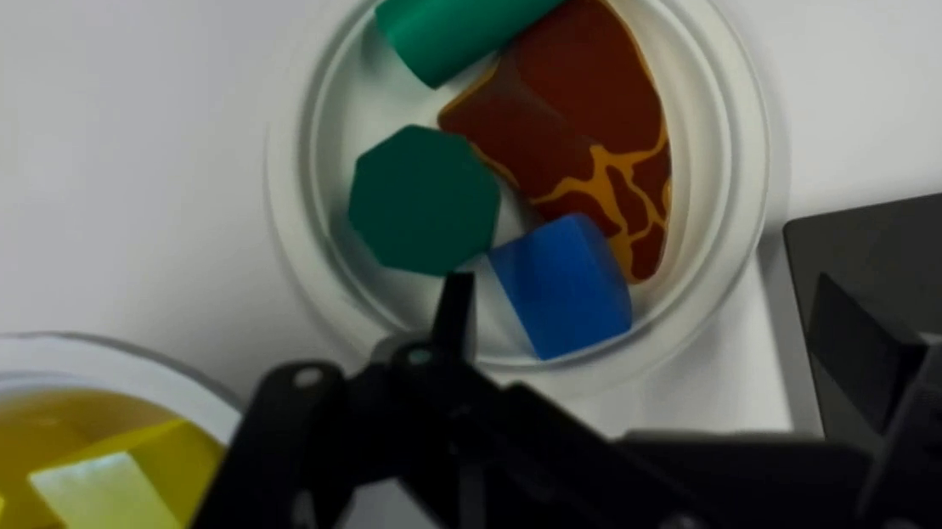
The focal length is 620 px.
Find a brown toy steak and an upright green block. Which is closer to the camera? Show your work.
Brown toy steak: pixel (589, 87), depth ≈ 18.7 cm
Upright green block: pixel (425, 199), depth ≈ 16.4 cm
Compare the depths: 16.4 < 18.7
Closer: upright green block
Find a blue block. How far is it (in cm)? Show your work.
Position in the image: (564, 287)
Opposite edges: (536, 229), (593, 346)
Size in the image = √((593 - 536)² + (346 - 229)²) = 130 px
Physical size ≈ 3.6 cm
Distance = focal length × physical size / size in the image = 620 × 3.6 / 130 = 17.2 cm
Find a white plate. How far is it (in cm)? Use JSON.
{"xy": [741, 165], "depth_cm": 19.3}
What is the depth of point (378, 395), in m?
0.112
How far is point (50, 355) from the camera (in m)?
0.139
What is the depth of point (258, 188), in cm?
19.9
